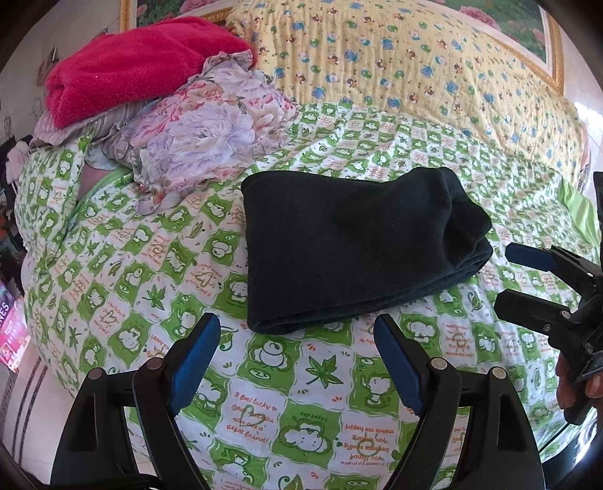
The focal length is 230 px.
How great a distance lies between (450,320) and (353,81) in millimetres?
585

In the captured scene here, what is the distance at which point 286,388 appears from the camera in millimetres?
139

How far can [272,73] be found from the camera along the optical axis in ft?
1.54

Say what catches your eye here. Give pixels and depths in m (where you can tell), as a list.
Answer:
- green-and-white patterned bedspread [264, 407]: 0.129 m
- dark pants [358, 245]: 0.174 m
- yellow printed quilt [415, 64]
- crumpled floral cloth [204, 136]: 0.329 m

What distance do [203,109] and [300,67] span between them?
30.0cm

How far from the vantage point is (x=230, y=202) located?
28.6 centimetres

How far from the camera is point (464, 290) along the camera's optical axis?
20.2cm

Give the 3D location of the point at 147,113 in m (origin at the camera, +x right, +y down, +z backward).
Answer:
(-0.275, -0.259, -0.302)

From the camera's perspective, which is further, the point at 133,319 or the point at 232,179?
the point at 232,179

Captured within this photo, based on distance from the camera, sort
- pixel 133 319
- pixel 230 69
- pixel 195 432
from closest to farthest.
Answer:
pixel 195 432 < pixel 133 319 < pixel 230 69

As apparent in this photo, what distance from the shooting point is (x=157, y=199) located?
0.29 meters

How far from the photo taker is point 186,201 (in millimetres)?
278

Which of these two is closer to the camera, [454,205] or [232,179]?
[454,205]

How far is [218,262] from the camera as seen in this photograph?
0.22 m

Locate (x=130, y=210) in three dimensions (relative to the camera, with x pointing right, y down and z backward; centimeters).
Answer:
(-25.4, -6.6, -28.3)

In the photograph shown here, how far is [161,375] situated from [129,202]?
345 millimetres

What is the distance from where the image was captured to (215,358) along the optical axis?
5.91 inches

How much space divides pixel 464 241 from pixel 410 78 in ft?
1.69
